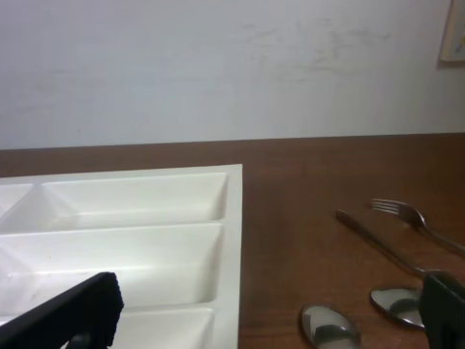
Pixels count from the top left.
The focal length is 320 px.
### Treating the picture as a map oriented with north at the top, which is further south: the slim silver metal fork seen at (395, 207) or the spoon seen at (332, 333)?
the spoon

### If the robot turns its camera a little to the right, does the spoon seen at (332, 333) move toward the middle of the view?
yes

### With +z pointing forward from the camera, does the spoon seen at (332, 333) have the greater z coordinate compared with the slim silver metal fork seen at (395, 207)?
no

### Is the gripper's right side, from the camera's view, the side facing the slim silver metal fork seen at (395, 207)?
yes

